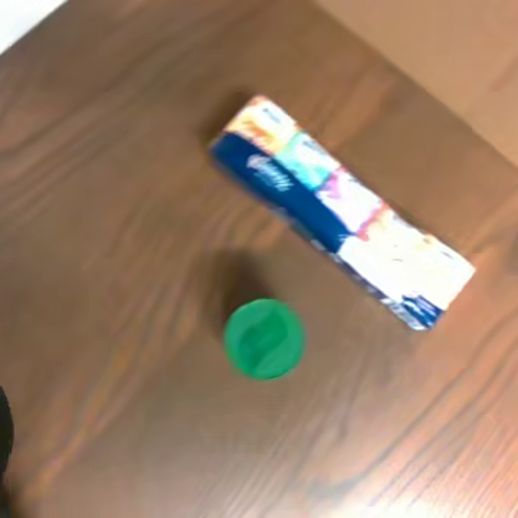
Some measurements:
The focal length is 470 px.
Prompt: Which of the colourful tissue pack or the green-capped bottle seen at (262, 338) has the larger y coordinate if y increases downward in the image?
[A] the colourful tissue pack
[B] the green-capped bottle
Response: B

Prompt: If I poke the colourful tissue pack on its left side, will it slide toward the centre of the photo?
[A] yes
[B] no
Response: B

